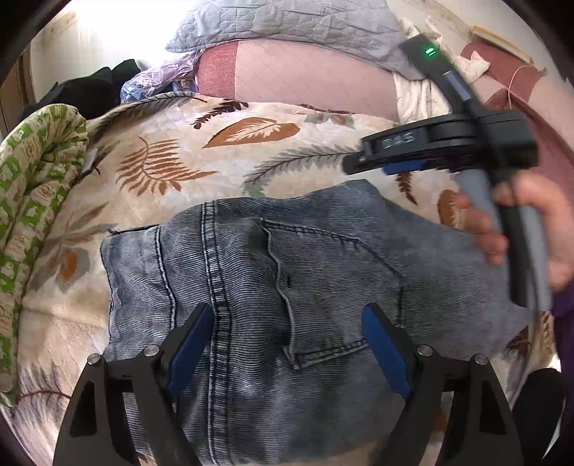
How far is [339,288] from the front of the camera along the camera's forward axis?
16.1 centimetres

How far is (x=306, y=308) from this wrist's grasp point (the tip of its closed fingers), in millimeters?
17

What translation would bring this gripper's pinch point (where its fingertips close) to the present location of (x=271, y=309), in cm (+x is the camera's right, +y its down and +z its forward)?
(-0.8, 0.2, -0.3)

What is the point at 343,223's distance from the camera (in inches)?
8.26

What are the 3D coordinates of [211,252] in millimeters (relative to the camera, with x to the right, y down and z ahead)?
(-50, 3, 140)

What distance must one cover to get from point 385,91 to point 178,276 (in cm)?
62.1

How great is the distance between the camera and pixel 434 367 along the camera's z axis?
5.6 centimetres

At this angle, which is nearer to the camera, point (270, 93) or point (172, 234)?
point (172, 234)

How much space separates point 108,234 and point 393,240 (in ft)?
1.020

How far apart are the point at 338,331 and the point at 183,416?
114mm

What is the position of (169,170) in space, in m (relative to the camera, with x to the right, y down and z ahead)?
(-0.163, -0.107, 0.262)

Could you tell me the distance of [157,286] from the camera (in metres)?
0.129

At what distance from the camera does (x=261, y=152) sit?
307mm

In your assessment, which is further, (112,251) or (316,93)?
(316,93)

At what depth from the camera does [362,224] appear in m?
0.211

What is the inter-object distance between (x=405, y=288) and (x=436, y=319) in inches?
1.85

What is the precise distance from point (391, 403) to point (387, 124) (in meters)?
0.566

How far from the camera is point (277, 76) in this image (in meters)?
0.398

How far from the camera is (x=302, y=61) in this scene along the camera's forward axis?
0.381 metres

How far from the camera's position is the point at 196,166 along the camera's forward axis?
273 mm

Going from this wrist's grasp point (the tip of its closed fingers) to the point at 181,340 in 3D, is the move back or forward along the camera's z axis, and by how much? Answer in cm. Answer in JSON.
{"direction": "back", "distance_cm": 5.5}

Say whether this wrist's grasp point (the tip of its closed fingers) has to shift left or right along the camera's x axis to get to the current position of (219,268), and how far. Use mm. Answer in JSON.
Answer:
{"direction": "left", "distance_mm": 42}

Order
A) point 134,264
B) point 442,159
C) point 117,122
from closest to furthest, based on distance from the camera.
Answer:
point 442,159, point 134,264, point 117,122

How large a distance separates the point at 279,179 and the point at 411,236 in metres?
0.175

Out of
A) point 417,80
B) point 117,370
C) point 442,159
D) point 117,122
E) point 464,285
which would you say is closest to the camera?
point 117,370

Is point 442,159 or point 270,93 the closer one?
point 442,159

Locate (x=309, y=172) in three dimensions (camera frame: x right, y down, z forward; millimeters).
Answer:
(32, -104, 291)
